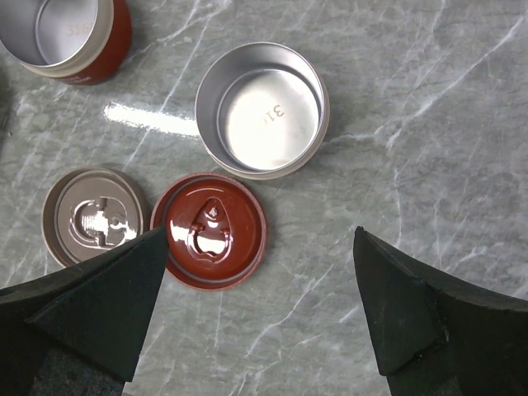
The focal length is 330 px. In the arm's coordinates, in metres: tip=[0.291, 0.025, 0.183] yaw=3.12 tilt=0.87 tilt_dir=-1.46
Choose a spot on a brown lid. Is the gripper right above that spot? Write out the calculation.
Brown lid: pixel (96, 208)
Spot straight below the gripper: (293, 211)
Error right in the picture ≈ -0.211 m
Error up in the picture ≈ 0.002 m
Picture right, in the arm's axes = (cos(yaw), sin(yaw)) = (cos(3.12), sin(3.12)) = (-1.000, 0.022)
Picture up, in the arm's axes = (-sin(yaw), cos(yaw)) = (-0.022, -1.000)
Move = error right * picture right + error up * picture up = -0.211 * (-1.000, 0.022) + 0.002 * (-0.022, -1.000) = (0.211, -0.007) m
Goal = tip + move = (0.291, 0.025) + (0.211, -0.007) = (0.502, 0.018) m
Length of the move = sqrt(0.211^2 + (-0.007)^2) = 0.211 m
Lined up (within 0.02 m)? 0.211 >= 0.02, so no
